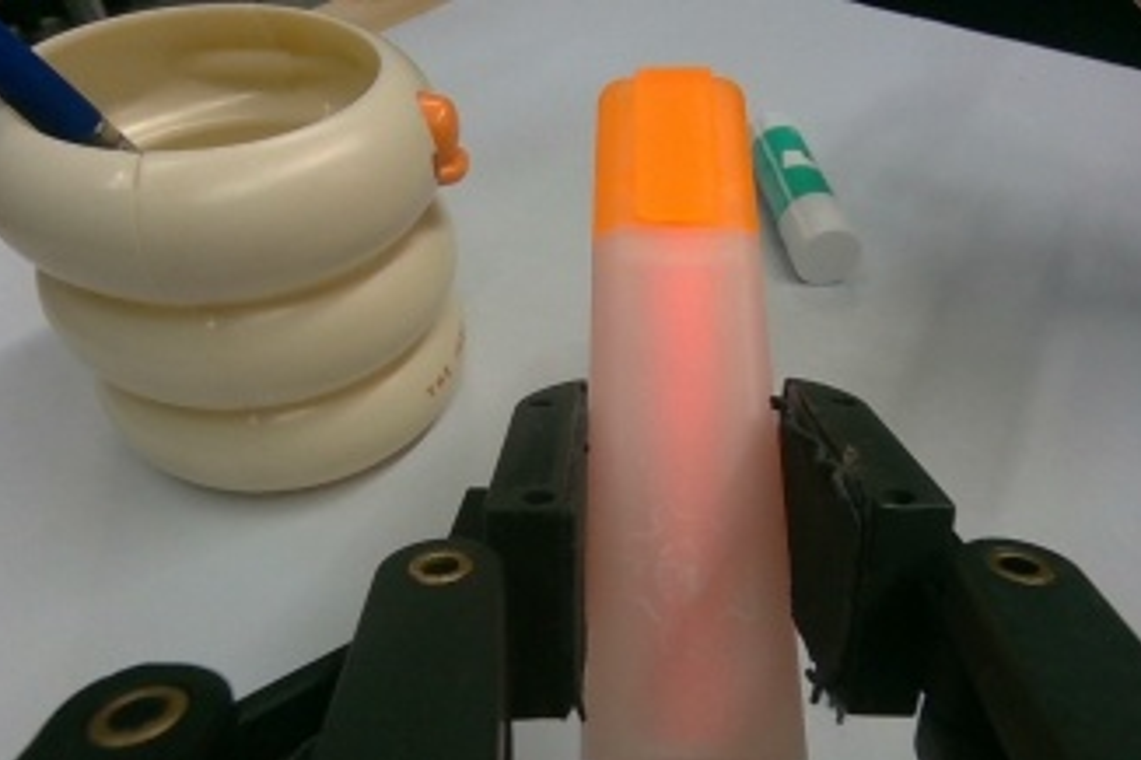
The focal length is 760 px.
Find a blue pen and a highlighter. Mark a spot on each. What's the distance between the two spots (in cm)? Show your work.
Blue pen: pixel (26, 78), depth ≈ 15.0 cm
Highlighter: pixel (691, 737), depth ≈ 8.0 cm
Offset in the image plane ≈ 16.1 cm
Depth offset = 15.0 - 8.0 = 7.0 cm
Distance = √(offset in the image plane² + depth offset²) = √(16.1² + 7.0²) = 17.6 cm
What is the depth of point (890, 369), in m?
0.266
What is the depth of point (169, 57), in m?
0.199
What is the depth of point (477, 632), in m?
0.062
